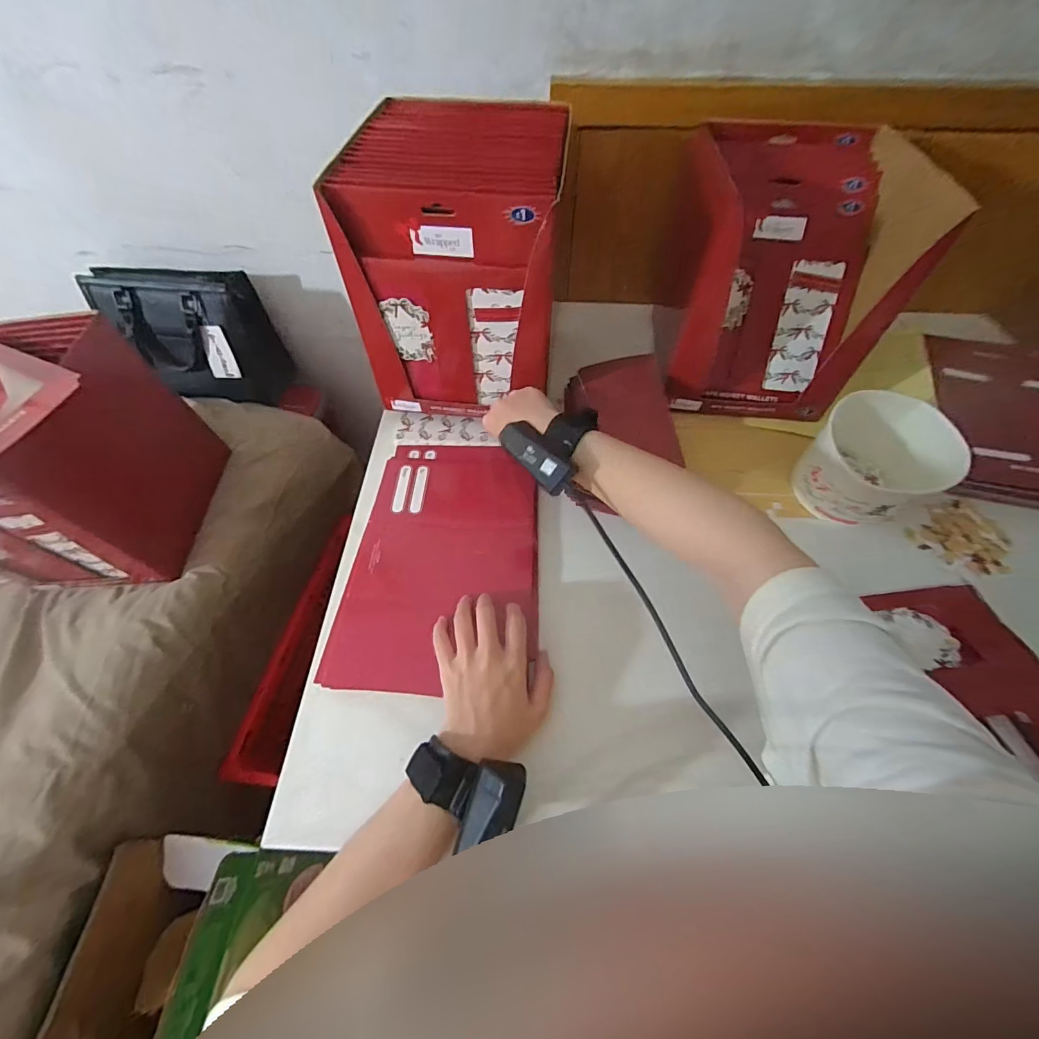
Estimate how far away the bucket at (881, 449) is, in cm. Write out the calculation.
Endpoints: (795, 465), (971, 465)
Real size ≈ 18.7 cm
Size in the image = 971 - 795 = 176 px
Focal length ≈ 450 px
Depth = focal length · real size / size in the image = 450 · 18.7 / 176 = 47.8 cm
